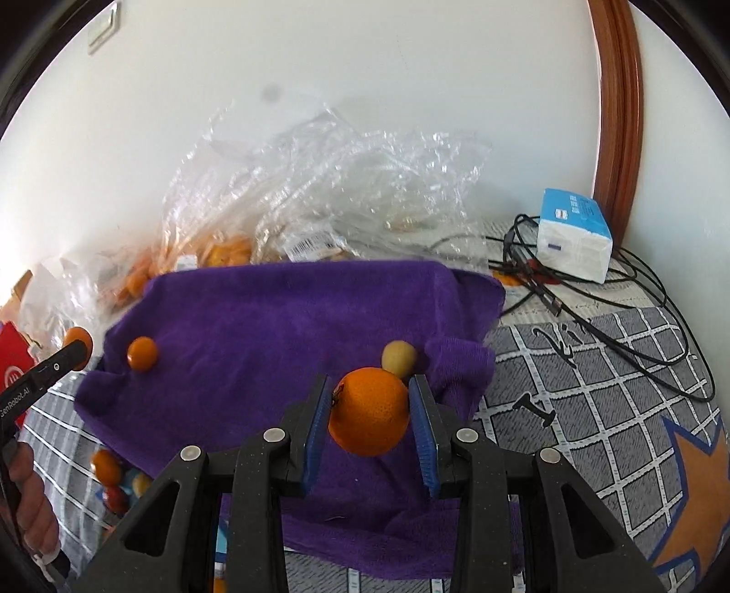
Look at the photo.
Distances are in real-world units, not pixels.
Tell me the distance between the spot at pixel column 350, row 402 and the spot at pixel column 400, row 226. Tell me briefly. 239 mm
What's the camera depth reading for the spot at pixel column 518, row 259? Tell me briefly. Estimated at 266 mm.
Need depth of the spot at pixel column 400, row 226 from the camera. Answer in a sentence. That's 303 mm.
Am I right that the spot at pixel column 221, row 365 is closer to the camera than the spot at pixel column 211, row 104, or not? Reply YES or NO. YES
Find the depth of the spot at pixel column 386, row 255. Tell me briefly. 265 mm, roughly.
